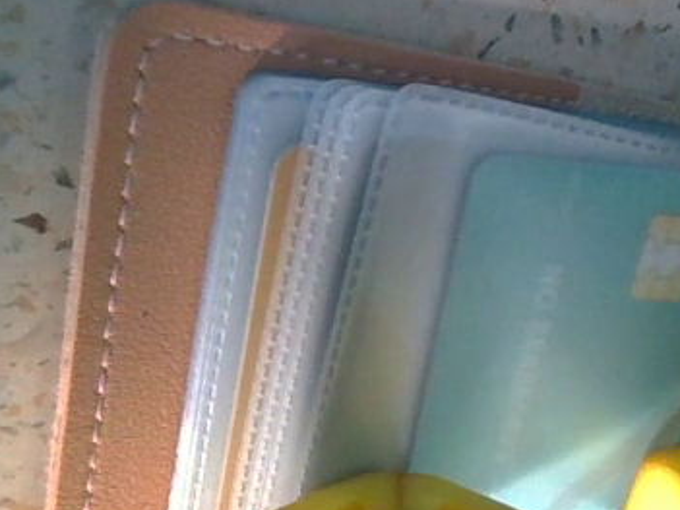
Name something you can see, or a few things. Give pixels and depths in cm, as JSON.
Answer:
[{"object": "teal credit card", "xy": [601, 338], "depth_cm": 8.9}, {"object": "card holder", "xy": [150, 338], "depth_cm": 7.9}]

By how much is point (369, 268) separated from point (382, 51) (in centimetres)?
2.3

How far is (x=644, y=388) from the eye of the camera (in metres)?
0.095

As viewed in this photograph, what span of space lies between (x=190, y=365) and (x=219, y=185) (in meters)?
0.020

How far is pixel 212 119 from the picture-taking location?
7.2 cm

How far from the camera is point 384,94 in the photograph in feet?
0.238

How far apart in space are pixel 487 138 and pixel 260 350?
32mm

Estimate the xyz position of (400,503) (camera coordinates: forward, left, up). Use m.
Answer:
(0.081, -0.006, -0.026)

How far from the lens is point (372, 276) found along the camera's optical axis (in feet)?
0.255

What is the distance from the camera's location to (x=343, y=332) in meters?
0.080

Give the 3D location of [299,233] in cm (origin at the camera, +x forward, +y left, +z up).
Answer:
(7.6, 0.4, 0.2)

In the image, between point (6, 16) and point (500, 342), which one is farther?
point (500, 342)

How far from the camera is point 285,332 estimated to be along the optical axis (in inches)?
3.15

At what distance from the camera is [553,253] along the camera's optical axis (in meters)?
0.083

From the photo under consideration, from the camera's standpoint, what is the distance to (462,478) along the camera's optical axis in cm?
9.2

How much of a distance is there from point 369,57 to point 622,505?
70mm
